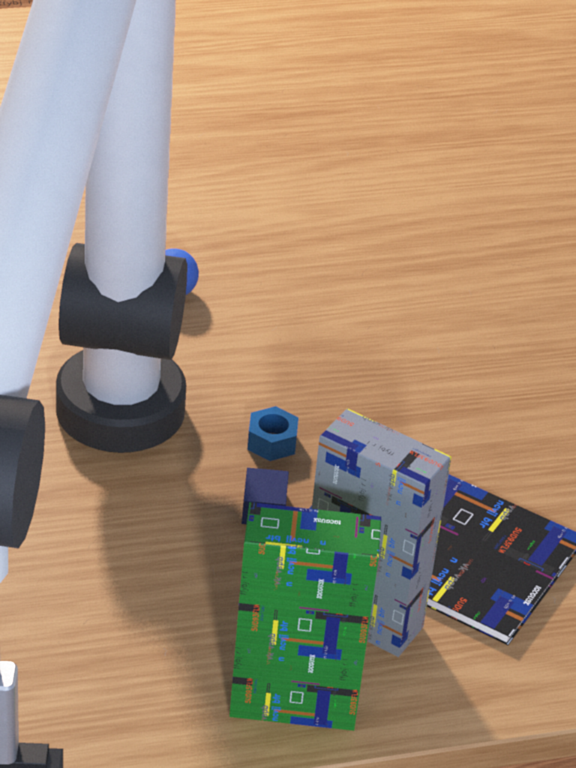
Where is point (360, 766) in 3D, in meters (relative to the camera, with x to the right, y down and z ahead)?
(0.050, 0.265, 1.487)

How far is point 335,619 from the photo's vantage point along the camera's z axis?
1434 millimetres

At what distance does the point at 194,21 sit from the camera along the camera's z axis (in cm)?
221.7

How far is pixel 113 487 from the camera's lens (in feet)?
5.501

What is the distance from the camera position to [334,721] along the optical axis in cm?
150.0

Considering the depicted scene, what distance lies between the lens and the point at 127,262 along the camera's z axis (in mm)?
1607

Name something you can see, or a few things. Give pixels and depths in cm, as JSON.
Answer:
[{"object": "nut", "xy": [274, 425], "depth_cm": 173.3}]

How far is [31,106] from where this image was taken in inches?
48.82

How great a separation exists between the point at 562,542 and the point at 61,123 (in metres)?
0.601

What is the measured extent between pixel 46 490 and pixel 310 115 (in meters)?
0.588

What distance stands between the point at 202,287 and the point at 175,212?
113 mm

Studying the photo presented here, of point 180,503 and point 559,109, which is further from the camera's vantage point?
point 559,109

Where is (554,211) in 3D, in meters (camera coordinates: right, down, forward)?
(0.248, -0.161, 2.005)

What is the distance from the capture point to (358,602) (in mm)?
1423

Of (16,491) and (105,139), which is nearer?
(16,491)

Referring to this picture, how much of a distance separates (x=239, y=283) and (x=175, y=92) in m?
0.307

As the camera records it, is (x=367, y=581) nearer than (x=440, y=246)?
Yes

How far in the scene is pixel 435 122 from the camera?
82.88 inches
